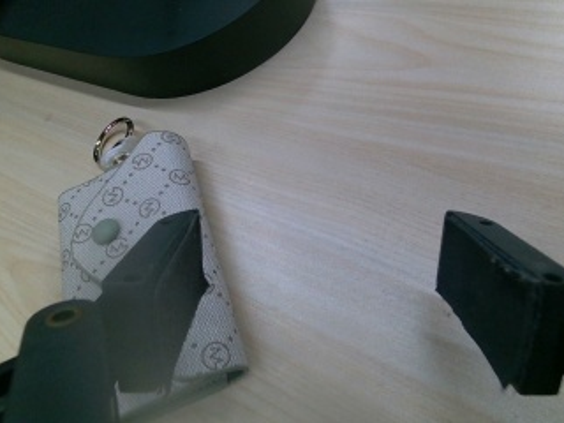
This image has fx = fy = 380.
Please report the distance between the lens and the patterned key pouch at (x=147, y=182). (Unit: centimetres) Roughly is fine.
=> It's roughly 15 cm from the lens.
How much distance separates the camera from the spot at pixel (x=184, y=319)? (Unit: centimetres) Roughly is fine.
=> About 8 cm from the camera.
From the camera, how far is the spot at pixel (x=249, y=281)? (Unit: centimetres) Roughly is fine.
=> The camera is 15 cm from the spot at pixel (x=249, y=281).
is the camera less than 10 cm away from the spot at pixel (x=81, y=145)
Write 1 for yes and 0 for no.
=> 0
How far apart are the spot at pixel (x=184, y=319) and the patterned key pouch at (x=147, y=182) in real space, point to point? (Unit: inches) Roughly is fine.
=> Looks like 3 in.
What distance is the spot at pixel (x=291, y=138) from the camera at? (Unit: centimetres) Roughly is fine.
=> 18 cm, roughly.
